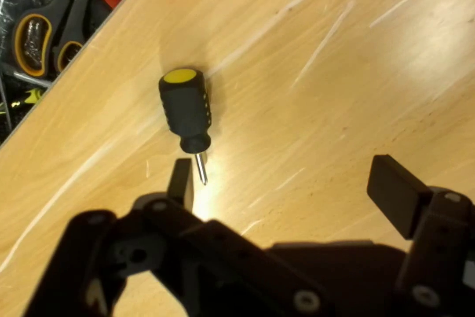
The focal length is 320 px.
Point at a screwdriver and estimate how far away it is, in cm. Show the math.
Pixel: (185, 106)
Edges: (170, 130), (211, 122)
Span in pixels = √((211 - 170)² + (130 - 122)²) = 42 px
Real span ≈ 3.4 cm
Distance = focal length × real span / span in pixels = 320 × 3.4 / 42 = 25.9 cm
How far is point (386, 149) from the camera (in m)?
0.335
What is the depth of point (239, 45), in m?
0.266
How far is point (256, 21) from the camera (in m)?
0.258
